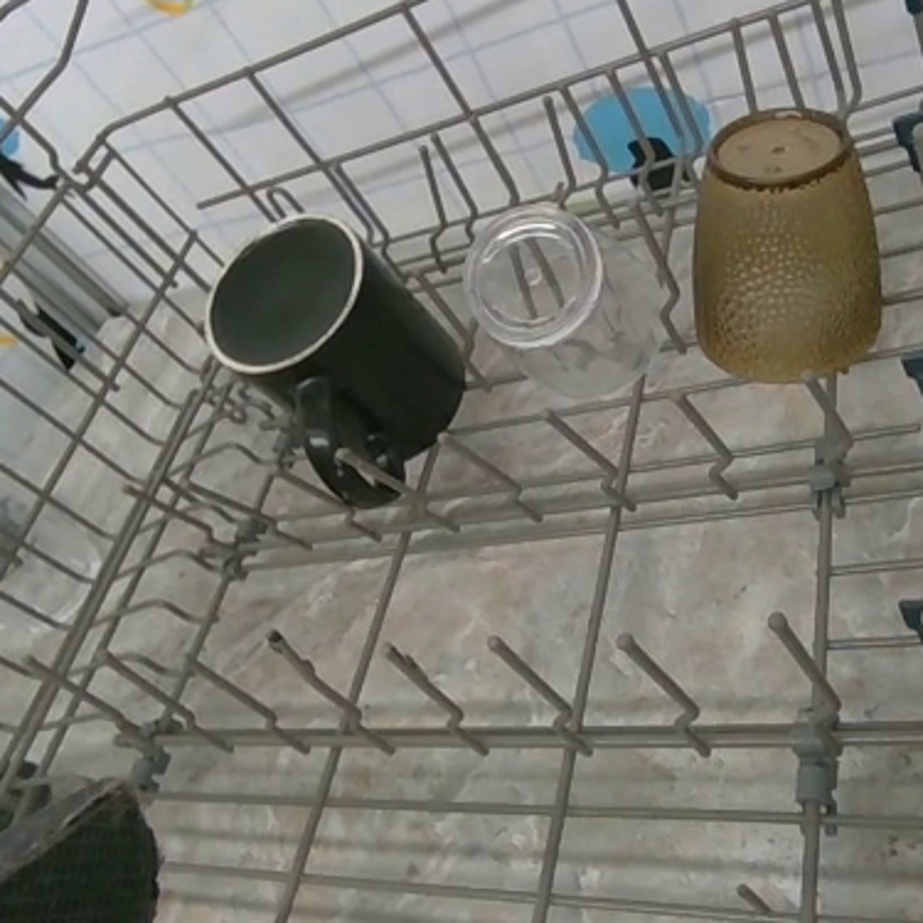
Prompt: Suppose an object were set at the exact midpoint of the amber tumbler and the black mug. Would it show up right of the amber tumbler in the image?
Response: No.

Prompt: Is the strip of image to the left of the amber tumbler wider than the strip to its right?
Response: Yes.

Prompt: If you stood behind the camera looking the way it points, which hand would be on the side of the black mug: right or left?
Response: Left.

